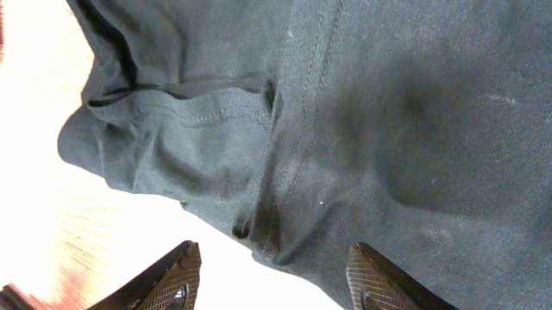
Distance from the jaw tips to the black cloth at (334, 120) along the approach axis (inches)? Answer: 2.3 in.
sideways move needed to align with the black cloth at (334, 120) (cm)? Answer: Right 2.9 cm.
